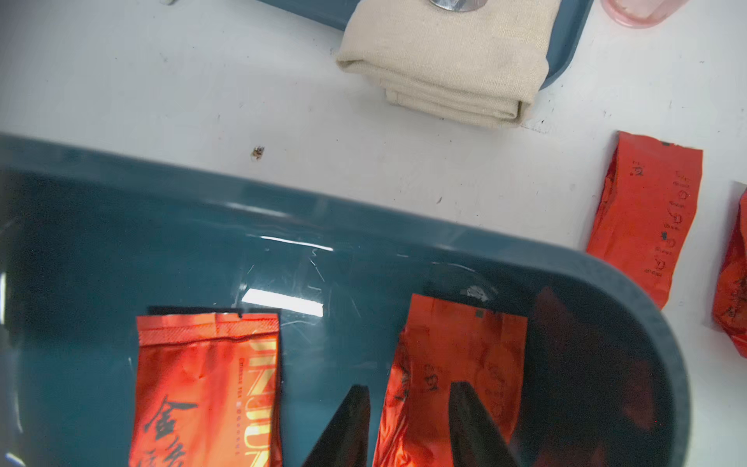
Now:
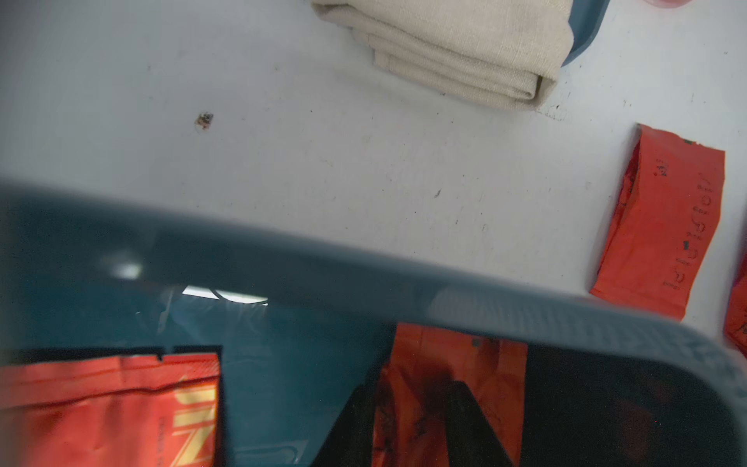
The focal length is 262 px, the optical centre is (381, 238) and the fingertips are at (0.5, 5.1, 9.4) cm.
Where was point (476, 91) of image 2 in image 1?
[468, 115]
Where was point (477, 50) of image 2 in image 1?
[465, 85]
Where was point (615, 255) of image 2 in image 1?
[597, 247]
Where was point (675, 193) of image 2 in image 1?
[652, 190]
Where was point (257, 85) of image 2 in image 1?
[296, 123]
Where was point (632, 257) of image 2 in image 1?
[613, 248]
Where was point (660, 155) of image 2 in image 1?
[636, 157]
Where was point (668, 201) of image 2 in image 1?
[645, 197]
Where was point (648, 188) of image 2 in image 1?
[625, 187]
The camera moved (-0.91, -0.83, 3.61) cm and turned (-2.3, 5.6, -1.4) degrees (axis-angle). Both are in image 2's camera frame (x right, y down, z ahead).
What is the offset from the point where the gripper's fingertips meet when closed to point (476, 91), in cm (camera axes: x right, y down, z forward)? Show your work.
In image 1: (468, 115)
Lens distortion: small
Corrected for the turn = (468, 115) rotated by (2.3, -5.6, 1.4) degrees = (445, 107)
Disparity in x = 445 − 476 = -31 px
Pixels from centre = 445 − 381 = 64 px
Depth = (focal length × move right − pixels from centre × move ahead) / disparity = (262 × (-0.91) − 64 × 3.61) / (-31) = (-238.42 − 231.04) / (-31) = -469.46 / (-31) = 15.1 cm
Right of the camera ≈ 5.4 cm
Down from the camera ≈ -7.9 cm
From the fingertips = (right, down, depth) − fingertips = (5.4, -7.9, 15.1) − (0.5, 5.1, 9.4) = (4.9, -13.0, 5.7) cm
Would the fingertips close on that exact spot? no
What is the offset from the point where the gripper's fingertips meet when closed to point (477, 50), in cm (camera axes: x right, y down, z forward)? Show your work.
In image 1: (465, 85)
Lens distortion: small
Corrected for the turn = (465, 85) rotated by (2.3, -5.6, 1.4) degrees = (443, 77)
Disparity in x = 443 − 477 = -34 px
Pixels from centre = 443 − 381 = 62 px
Depth = (focal length × move right − pixels from centre × move ahead) / disparity = (262 × (-0.91) − 62 × 3.61) / (-34) = (-238.42 − 223.82) / (-34) = -462.24 / (-34) = 13.6 cm
Right of the camera ≈ 5.0 cm
Down from the camera ≈ -9.1 cm
From the fingertips = (right, down, depth) − fingertips = (5.0, -9.1, 13.6) − (0.5, 5.1, 9.4) = (4.5, -14.2, 4.2) cm
Would the fingertips close on that exact spot? no
